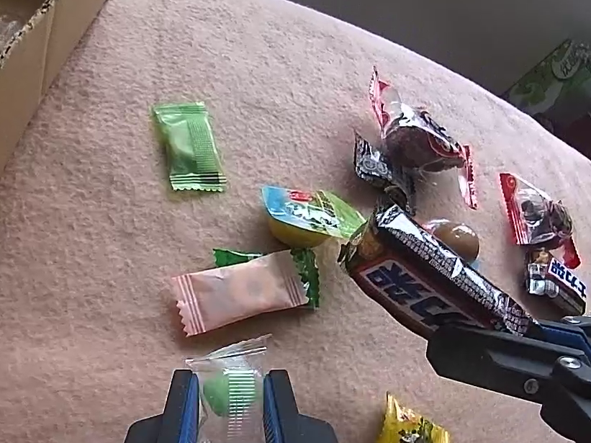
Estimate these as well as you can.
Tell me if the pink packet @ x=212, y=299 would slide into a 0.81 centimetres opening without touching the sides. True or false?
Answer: False
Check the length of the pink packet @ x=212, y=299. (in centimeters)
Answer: 5 centimetres
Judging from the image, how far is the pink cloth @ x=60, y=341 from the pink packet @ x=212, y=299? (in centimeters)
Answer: 6 centimetres
